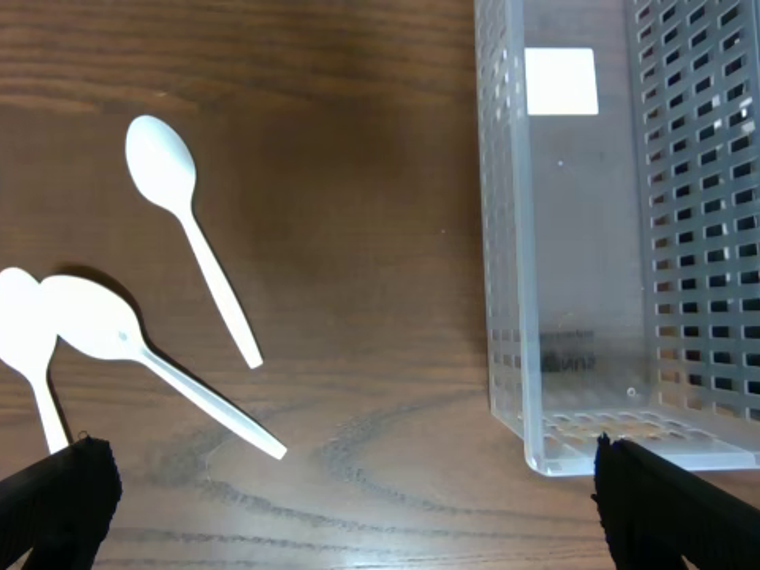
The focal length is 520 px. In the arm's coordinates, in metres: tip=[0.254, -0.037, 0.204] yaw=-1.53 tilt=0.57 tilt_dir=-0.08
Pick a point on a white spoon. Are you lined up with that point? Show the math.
White spoon: at (95, 319)
Where the gripper would land: (320, 379)
Gap right in the picture ≈ -0.131 m
Gap up in the picture ≈ 0.034 m
Picture right, in the arm's axes = (cos(yaw), sin(yaw)) = (cos(-1.53), sin(-1.53)) = (0.041, -0.999)
Picture up, in the arm's axes = (-sin(yaw), cos(yaw)) = (0.999, 0.041)
Move = gap right * picture right + gap up * picture up = -0.131 * (0.041, -0.999) + 0.034 * (0.999, 0.041) = (0.029, 0.132) m
Goal = tip + move = (0.254, -0.037) + (0.029, 0.132) = (0.283, 0.095) m
Length of the move = sqrt(0.029^2 + 0.132^2) = 0.135 m
Lined up (within 0.02 m)? 0.135 >= 0.02, so no
